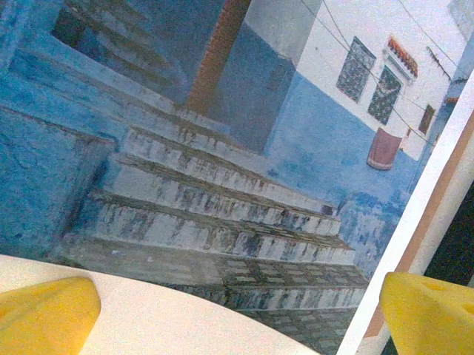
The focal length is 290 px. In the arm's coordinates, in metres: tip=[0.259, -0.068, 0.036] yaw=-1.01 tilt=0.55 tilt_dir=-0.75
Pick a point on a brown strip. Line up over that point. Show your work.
Brown strip: pixel (429, 222)
Spot straight below the gripper: (206, 257)
Error right in the image: about 0.161 m
Error up in the image: about -0.027 m (as if seen from straight overhead; perspective puts the point's pixel above the landing spot)
Image right, in the arm's axes = (cos(yaw), sin(yaw)) = (cos(-1.01), sin(-1.01)) = (0.532, -0.847)
Image up, in the arm's axes = (-sin(yaw), cos(yaw)) = (0.847, 0.532)
Move = error right * image right + error up * image up = 0.161 * (0.532, -0.847) + (-0.027) * (0.847, 0.532) = (0.063, -0.151) m
New position = tip + move = (0.259, -0.068) + (0.063, -0.151) = (0.322, -0.219) m
Length of the move = sqrt(0.063^2 + (-0.151)^2) = 0.164 m
Lined up before moving (within 0.02 m)? 0.164 >= 0.02, so no
